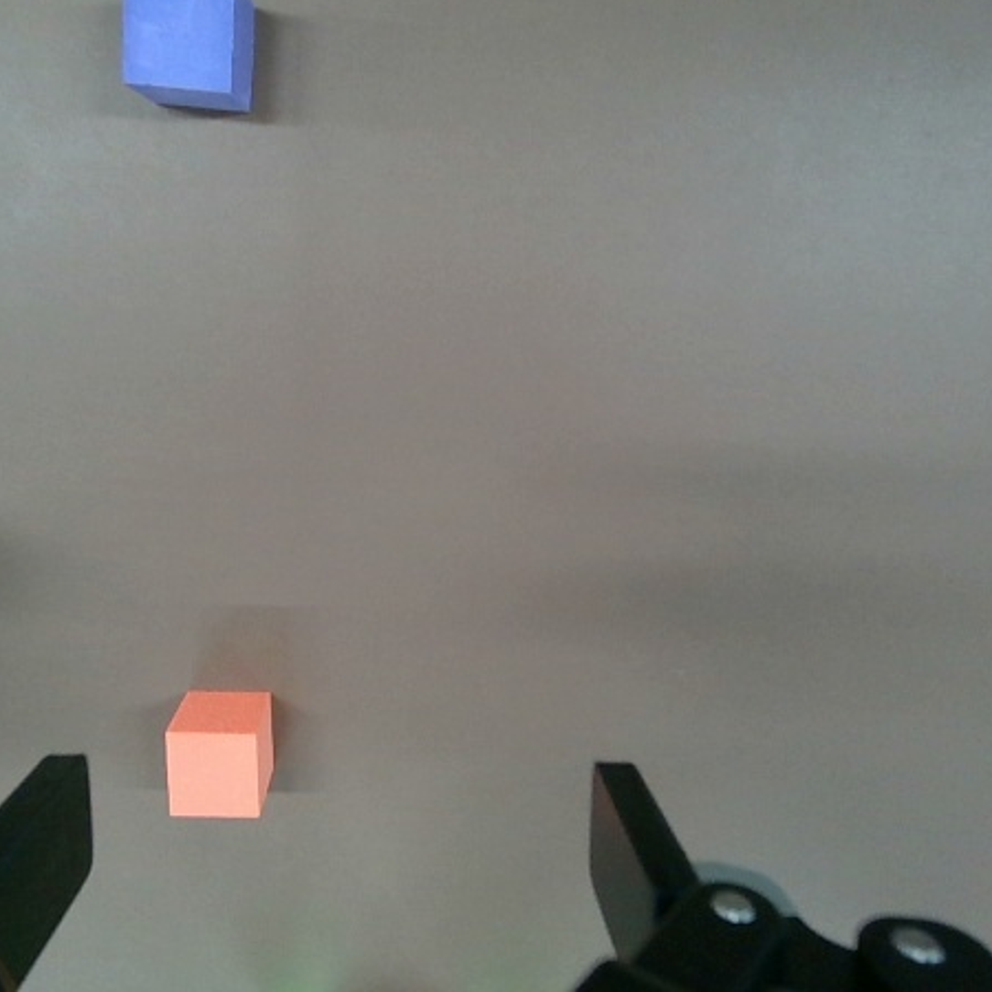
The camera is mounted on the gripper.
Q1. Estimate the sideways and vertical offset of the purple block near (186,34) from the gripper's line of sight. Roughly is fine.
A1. Left: 10 centimeters, up: 26 centimeters

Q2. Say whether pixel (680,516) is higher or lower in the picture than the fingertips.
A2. Higher

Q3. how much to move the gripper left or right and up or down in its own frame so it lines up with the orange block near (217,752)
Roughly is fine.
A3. Left: 11 centimeters, down: 17 centimeters

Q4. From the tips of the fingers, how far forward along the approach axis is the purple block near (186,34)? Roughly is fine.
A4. 32 centimeters

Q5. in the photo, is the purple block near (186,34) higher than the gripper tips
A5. Yes

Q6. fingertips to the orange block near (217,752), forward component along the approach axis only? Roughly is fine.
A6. 38 centimeters

